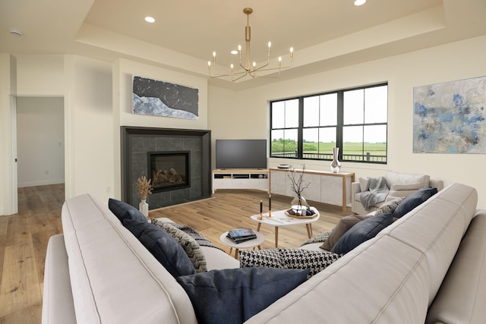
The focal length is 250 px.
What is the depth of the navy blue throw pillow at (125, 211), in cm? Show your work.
Opposite edges: (108, 204), (148, 222)
Physical span ≈ 25.8 cm
Span in pixels = √((148 - 108)² + (222 - 204)²) = 44 px
Depth = focal length × physical span / span in pixels = 250 × 25.8 / 44 = 146.6 cm
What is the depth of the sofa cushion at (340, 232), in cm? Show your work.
Opposite edges: (320, 248), (358, 215)
Physical span ≈ 34.2 cm
Span in pixels = √((358 - 320)² + (248 - 215)²) = 50 px
Depth = focal length × physical span / span in pixels = 250 × 34.2 / 50 = 171.0 cm
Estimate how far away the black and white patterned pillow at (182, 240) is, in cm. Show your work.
Opposite edges: (156, 218), (205, 271)
Physical span ≈ 35.7 cm
Span in pixels = √((205 - 156)² + (271 - 218)²) = 72 px
Depth = focal length × physical span / span in pixels = 250 × 35.7 / 72 = 124.0 cm
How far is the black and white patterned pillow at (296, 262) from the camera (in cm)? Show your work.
Opposite edges: (239, 251), (335, 260)
Physical span ≈ 37.3 cm
Span in pixels = √((335 - 239)² + (260 - 251)²) = 96 px
Depth = focal length × physical span / span in pixels = 250 × 37.3 / 96 = 97.1 cm
